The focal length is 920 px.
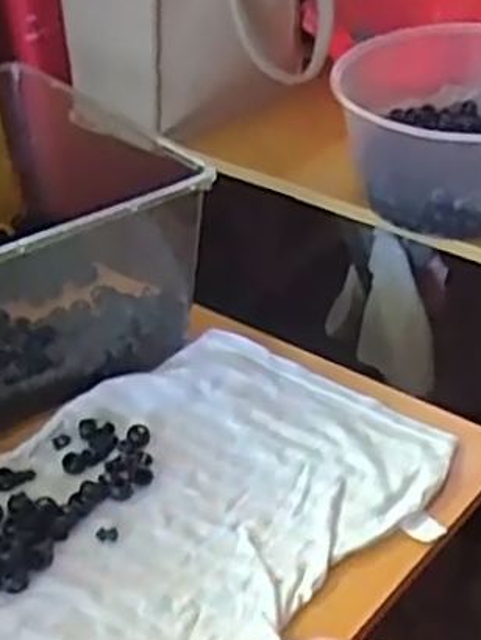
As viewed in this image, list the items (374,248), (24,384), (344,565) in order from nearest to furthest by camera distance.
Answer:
1. (344,565)
2. (24,384)
3. (374,248)

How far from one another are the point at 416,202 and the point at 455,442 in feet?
0.714

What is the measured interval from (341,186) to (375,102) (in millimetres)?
170

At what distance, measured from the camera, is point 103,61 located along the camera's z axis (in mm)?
882

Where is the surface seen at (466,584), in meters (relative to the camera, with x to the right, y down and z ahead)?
(0.263, 0.308, 1.034)

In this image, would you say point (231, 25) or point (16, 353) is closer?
point (16, 353)

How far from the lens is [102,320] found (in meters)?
0.708

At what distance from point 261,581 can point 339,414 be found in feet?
0.534

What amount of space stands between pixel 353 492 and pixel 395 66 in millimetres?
533

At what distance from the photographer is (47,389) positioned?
2.047 feet

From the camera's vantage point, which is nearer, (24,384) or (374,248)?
(24,384)

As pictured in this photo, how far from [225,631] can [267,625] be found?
0.083 ft

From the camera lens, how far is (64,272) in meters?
0.794

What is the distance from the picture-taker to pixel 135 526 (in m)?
0.547

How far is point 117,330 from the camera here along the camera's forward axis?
0.687m

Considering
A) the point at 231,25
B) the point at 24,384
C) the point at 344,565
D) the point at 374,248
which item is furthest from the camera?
the point at 374,248

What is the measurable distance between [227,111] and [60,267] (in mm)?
229

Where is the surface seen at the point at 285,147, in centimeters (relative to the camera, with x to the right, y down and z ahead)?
(4.3, -16.1, 90.0)

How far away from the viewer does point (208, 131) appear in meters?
0.906

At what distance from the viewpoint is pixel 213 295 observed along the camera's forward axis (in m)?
1.256

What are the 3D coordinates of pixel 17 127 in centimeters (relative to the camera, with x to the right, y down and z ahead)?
(-20.3, -17.3, 87.7)

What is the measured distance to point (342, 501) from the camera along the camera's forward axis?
559mm

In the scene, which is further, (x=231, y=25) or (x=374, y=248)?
(x=374, y=248)
